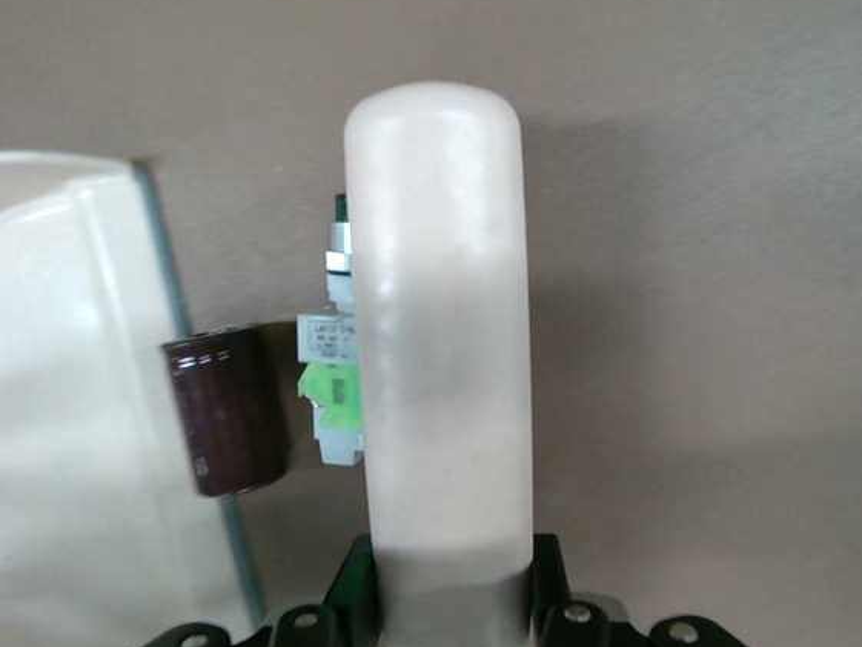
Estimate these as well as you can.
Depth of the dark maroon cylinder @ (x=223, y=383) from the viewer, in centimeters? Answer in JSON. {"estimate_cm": 18.1}
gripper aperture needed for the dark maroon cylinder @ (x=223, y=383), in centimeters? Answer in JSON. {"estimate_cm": 3.1}
